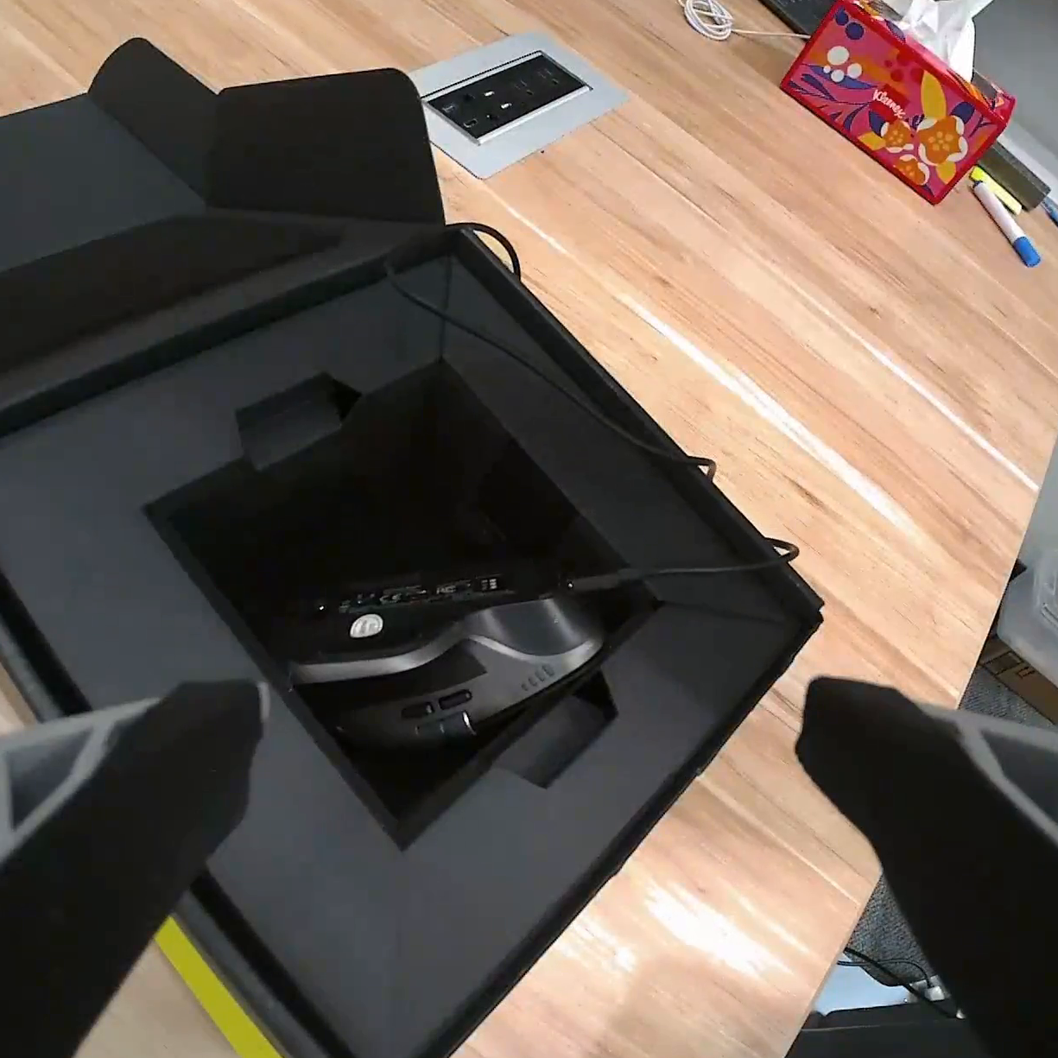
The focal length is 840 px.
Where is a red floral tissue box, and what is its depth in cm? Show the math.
Position in the image: (895, 108)
Edges: (814, 30), (980, 157)
Size in the image = sqrt((980 - 814)**2 + (157 - 30)**2) = 209 px
True size ~ 22.7 cm
Depth = focal length * true size / size in the image = 840 * 22.7 / 209 = 91.2 cm
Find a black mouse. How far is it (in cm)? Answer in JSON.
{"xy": [446, 673], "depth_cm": 26.0}
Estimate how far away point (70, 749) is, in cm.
7.8
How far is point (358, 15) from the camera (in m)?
0.691
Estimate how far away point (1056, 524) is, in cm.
157.7
